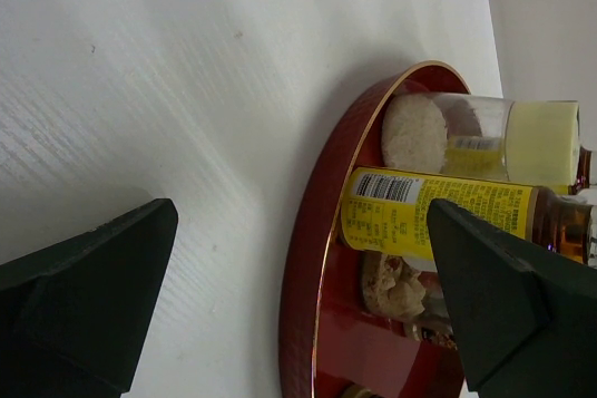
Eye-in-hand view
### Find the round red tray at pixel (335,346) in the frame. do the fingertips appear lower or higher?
The fingertips are higher in the frame.

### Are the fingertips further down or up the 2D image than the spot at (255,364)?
The fingertips are further up in the 2D image.

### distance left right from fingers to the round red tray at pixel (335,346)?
Estimate: 1.7 centimeters to the right.

